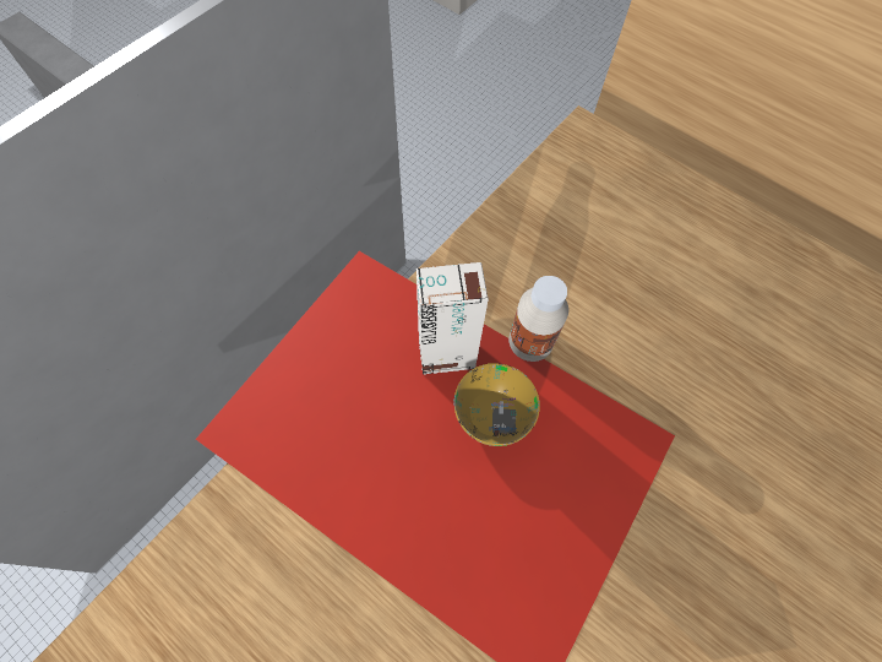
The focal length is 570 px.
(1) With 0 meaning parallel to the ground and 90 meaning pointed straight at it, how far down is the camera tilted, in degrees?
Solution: about 64 deg
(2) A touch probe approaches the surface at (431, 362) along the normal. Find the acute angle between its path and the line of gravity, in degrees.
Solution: about 90 deg
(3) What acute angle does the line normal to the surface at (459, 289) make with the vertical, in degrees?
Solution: about 0 deg
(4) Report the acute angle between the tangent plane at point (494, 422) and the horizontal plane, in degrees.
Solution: about 0 deg
